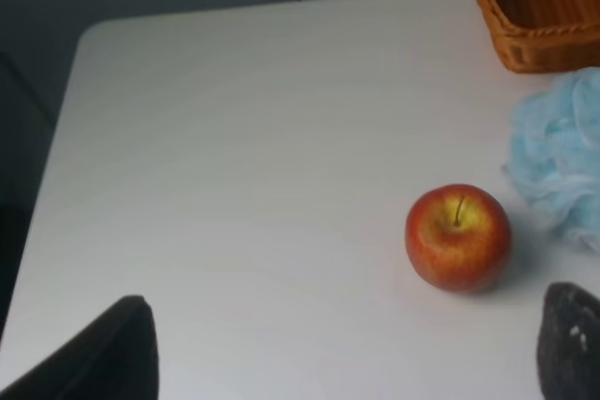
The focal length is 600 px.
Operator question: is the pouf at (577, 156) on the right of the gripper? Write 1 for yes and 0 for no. 1
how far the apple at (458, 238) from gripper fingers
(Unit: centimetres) 31.7 cm
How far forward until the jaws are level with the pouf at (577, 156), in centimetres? 29.2 cm
